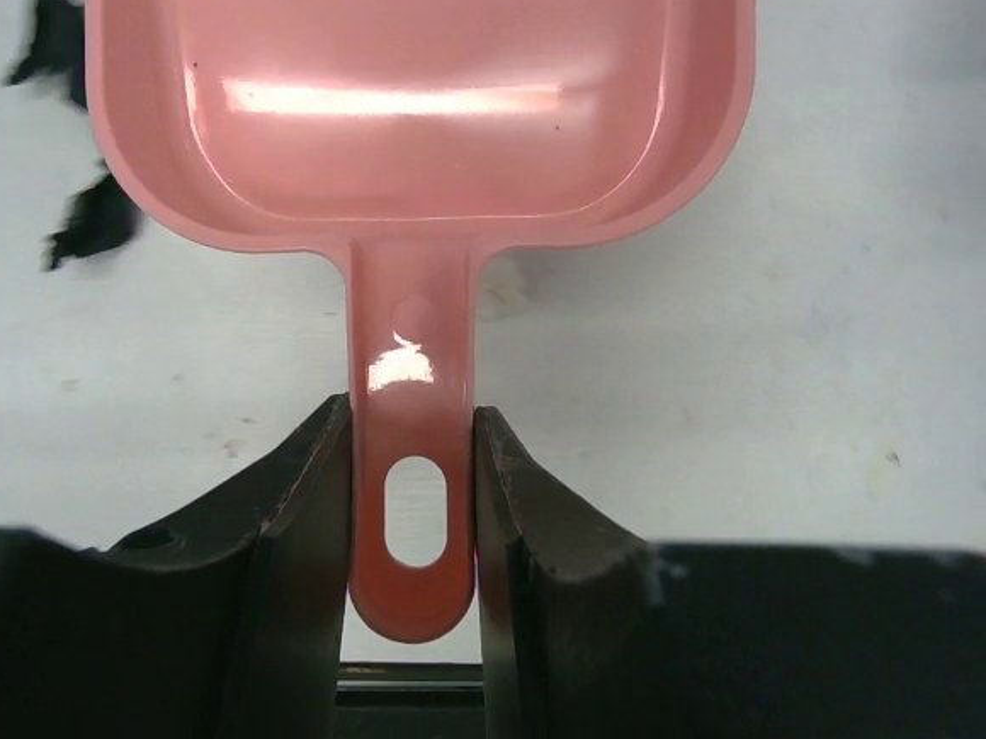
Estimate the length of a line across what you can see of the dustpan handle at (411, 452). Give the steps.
Actual size ≈ 7.6 cm
Edge pixels: (411, 242), (411, 641)
Size in pixels = 641 - 242 = 399 px
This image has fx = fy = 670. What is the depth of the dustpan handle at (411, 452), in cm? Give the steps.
Depth = focal length × actual size / size in pixels = 670 × 7.6 / 399 = 12.8 cm
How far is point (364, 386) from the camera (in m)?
0.13
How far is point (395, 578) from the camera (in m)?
0.13
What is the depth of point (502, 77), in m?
0.15
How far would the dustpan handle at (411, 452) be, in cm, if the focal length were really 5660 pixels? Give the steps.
Depth = focal length × actual size / size in pixels = 5660 × 7.6 / 399 = 107.8 cm
